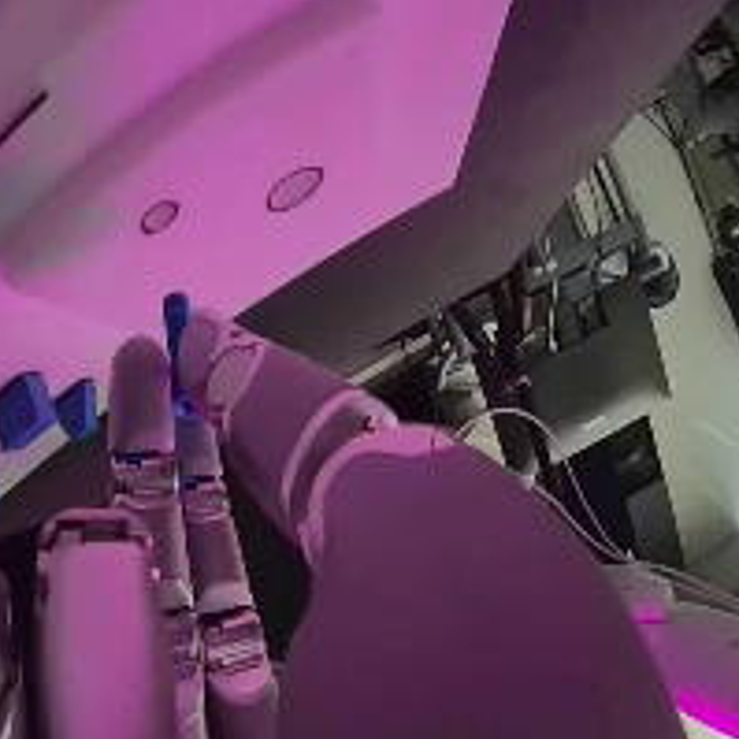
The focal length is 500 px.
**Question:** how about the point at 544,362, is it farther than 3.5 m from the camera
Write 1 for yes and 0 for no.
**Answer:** 0

